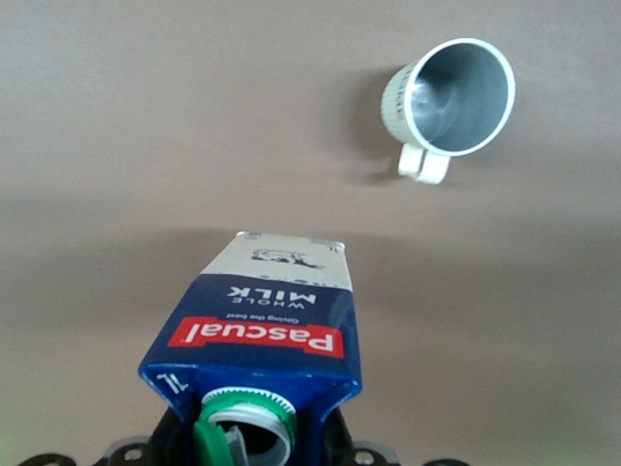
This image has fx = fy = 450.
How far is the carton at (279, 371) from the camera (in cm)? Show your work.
Actual span ≈ 6.3 cm
Edges: (163, 328), (350, 397)
Apparent span = √((350 - 163)² + (397 - 328)²) = 199 px
Depth = focal length · actual span / apparent span = 450 · 6.3 / 199 = 14.2 cm
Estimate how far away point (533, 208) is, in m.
0.454
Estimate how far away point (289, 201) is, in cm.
45.0
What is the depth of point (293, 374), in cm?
12.8
